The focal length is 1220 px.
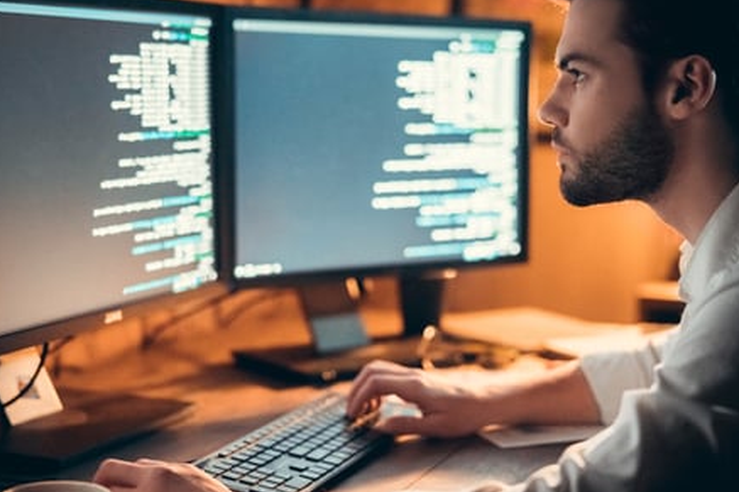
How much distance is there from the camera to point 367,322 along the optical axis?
84.4 inches

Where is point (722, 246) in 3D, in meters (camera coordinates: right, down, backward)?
(0.36, 0.00, -1.23)

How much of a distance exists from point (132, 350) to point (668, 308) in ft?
3.07

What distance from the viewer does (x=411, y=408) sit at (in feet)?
5.14

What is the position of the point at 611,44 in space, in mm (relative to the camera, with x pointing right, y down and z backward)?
(253, -211, -1278)

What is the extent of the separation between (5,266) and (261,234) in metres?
0.51

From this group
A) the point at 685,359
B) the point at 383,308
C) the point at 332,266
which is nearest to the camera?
the point at 685,359

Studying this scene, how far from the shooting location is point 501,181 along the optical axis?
6.60 ft

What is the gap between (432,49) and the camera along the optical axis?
75.6 inches

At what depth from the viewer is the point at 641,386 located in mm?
1556

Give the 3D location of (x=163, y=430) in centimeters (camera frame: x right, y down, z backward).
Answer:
(-26, 23, -150)

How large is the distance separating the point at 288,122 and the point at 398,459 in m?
0.61

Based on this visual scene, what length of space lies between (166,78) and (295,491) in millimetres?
629

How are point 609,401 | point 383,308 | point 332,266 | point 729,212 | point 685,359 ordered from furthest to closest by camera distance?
point 383,308, point 332,266, point 609,401, point 729,212, point 685,359

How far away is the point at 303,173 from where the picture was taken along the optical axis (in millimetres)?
1839

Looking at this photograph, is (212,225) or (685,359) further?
(212,225)

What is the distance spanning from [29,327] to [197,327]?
0.70 metres

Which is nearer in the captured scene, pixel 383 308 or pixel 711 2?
pixel 711 2

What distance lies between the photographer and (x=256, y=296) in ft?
7.42

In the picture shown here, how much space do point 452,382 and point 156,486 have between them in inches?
20.4

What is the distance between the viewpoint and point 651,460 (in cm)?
97

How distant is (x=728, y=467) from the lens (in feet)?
3.21

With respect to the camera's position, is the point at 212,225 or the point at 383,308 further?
the point at 383,308
